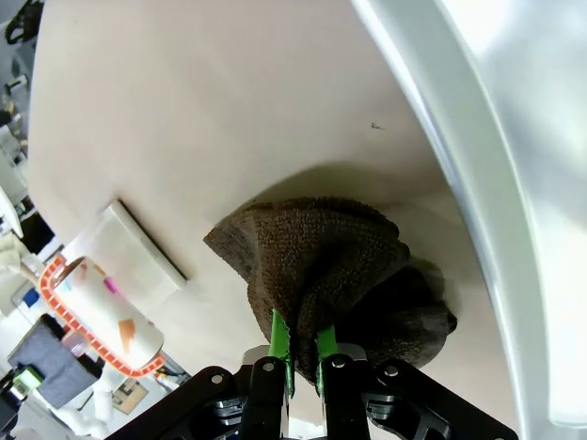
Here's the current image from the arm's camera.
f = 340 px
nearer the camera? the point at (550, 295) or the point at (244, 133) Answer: point at (550, 295)
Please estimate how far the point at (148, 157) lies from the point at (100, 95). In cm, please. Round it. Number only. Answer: 6
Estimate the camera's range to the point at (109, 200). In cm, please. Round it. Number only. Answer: 32
